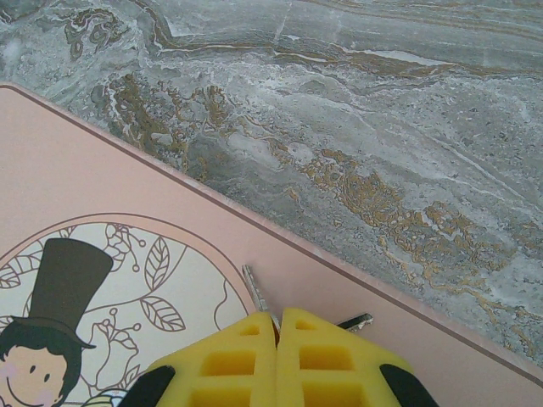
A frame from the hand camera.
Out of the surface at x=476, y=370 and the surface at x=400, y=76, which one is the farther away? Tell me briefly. That's the surface at x=400, y=76.
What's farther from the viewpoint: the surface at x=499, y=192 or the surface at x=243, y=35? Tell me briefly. The farther one is the surface at x=243, y=35.
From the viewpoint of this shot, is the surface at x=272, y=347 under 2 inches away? No
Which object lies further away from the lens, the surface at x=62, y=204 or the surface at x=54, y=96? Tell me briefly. I think the surface at x=54, y=96.
